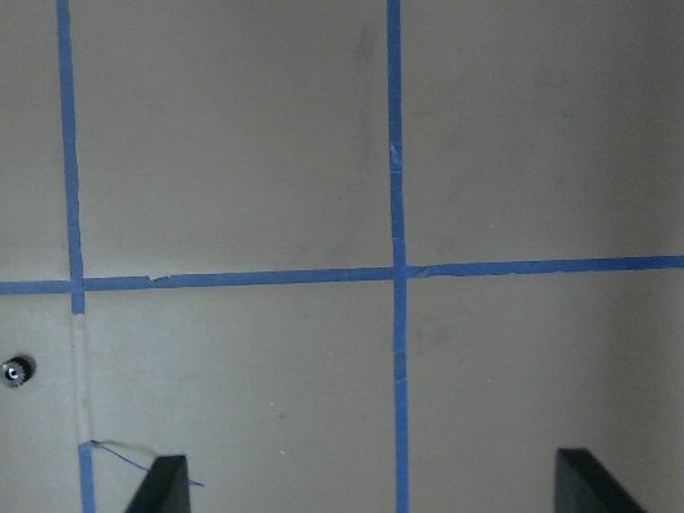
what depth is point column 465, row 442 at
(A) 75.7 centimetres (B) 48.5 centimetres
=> B
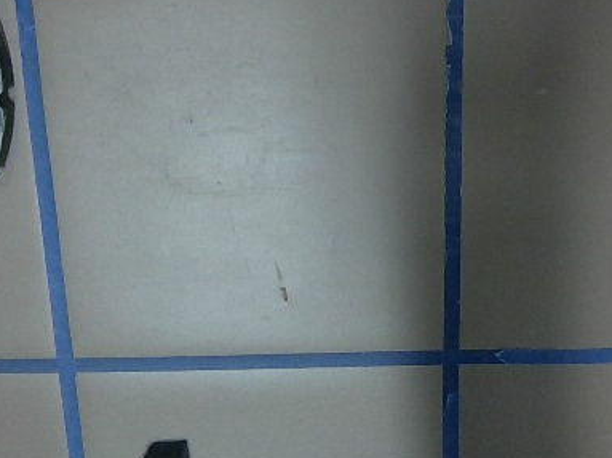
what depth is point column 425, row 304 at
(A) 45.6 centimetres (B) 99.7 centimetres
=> A
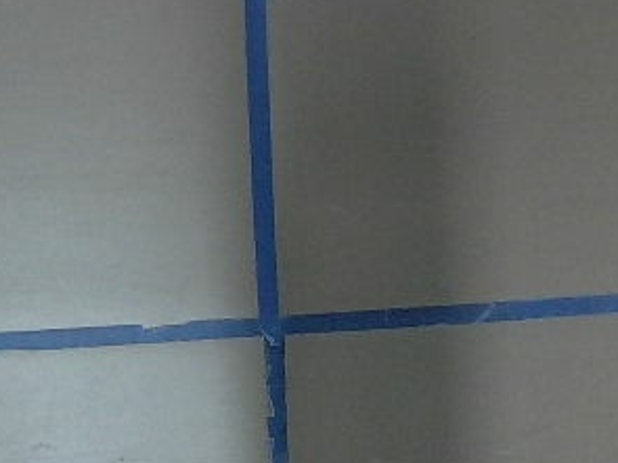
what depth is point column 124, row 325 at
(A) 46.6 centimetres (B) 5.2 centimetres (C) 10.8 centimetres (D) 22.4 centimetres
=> A
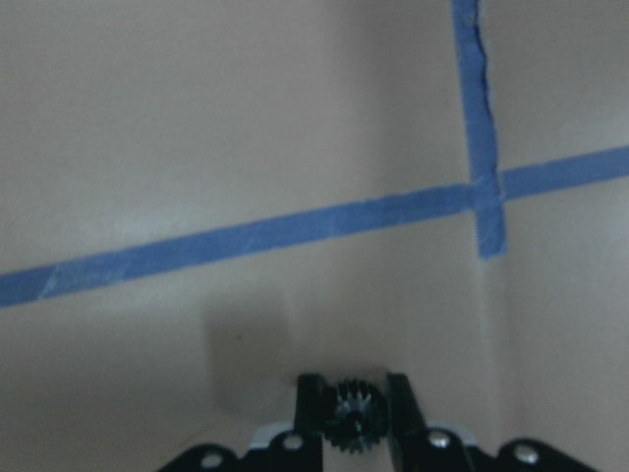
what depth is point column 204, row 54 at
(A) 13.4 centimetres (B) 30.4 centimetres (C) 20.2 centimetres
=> A
